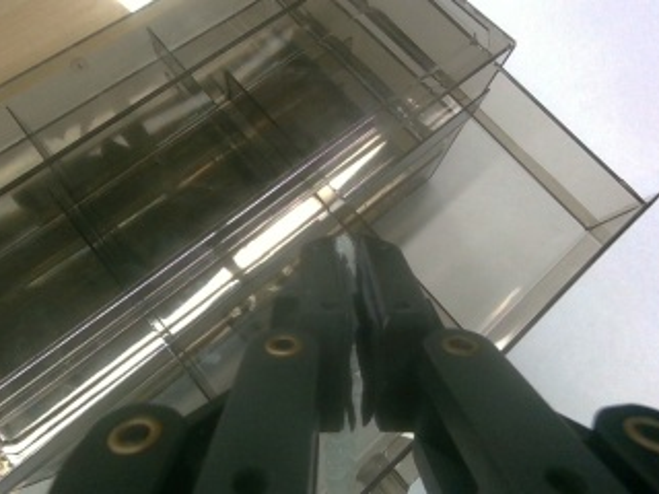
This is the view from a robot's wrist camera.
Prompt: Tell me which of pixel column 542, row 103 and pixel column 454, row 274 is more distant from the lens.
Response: Pixel column 542, row 103.

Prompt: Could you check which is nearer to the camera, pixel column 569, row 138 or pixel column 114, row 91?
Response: Pixel column 114, row 91.

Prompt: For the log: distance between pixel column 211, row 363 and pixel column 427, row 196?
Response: 14.4 centimetres.

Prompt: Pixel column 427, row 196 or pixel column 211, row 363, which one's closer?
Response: Pixel column 211, row 363.

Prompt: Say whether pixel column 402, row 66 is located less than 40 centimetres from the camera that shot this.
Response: Yes.

